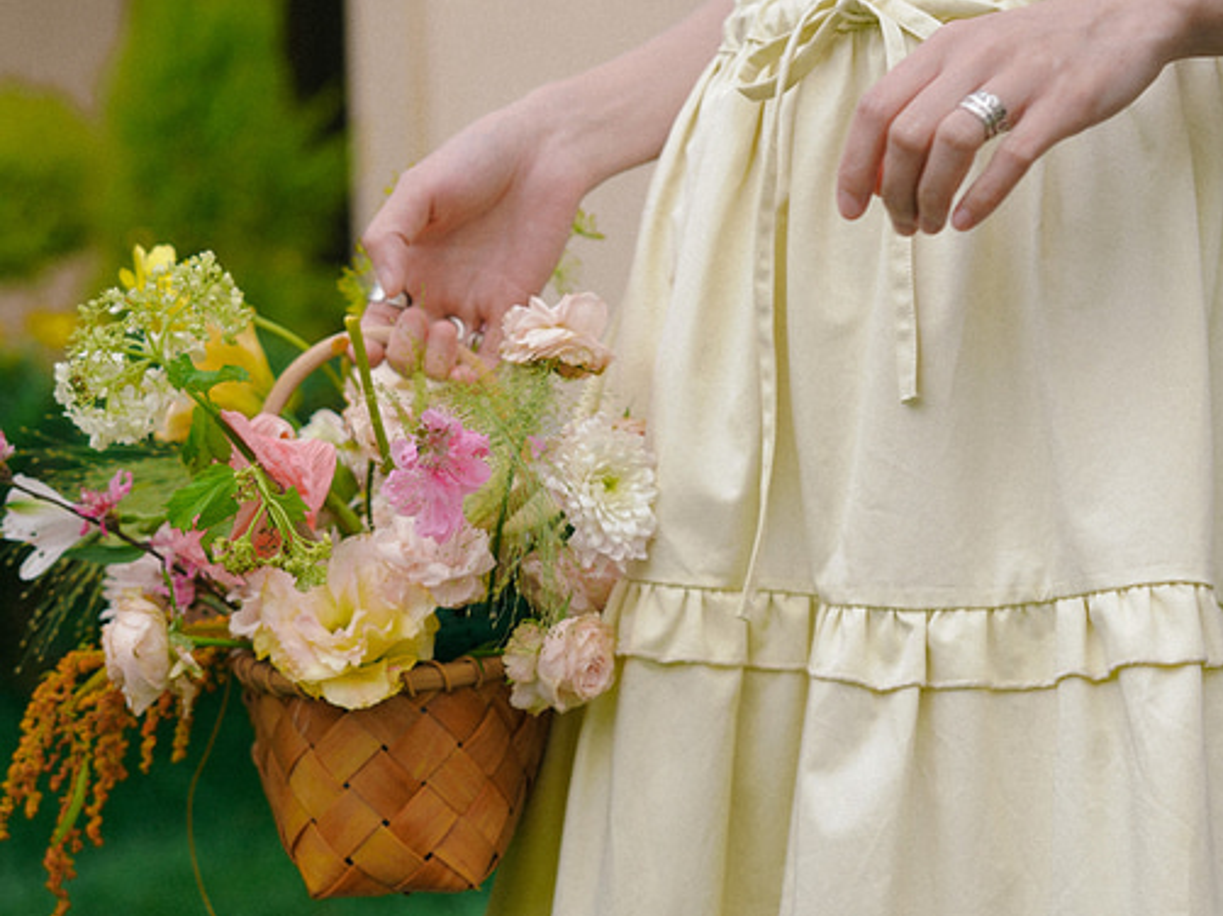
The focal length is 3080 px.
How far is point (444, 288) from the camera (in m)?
1.568
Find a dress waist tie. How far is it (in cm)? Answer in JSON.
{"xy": [775, 86], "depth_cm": 142.8}
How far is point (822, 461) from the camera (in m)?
1.421
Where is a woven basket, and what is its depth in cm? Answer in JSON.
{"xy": [395, 775], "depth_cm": 138.1}
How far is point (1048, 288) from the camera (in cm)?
136.5
